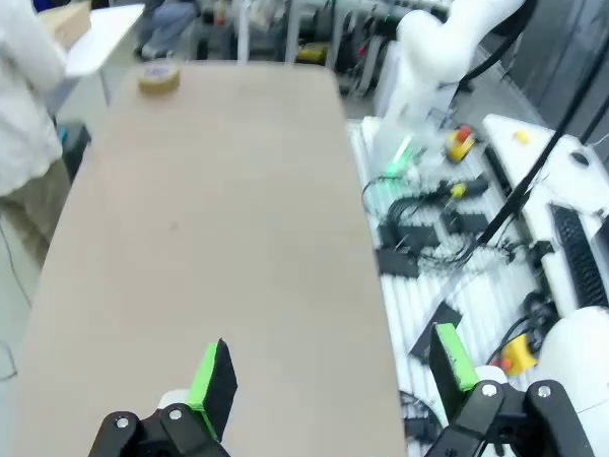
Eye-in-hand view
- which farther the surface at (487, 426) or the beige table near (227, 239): beige table near (227, 239)
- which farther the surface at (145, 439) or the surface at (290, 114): surface at (290, 114)
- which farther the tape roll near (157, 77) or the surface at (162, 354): tape roll near (157, 77)
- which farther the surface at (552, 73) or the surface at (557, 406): surface at (552, 73)
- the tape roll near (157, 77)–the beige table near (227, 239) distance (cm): 49.5
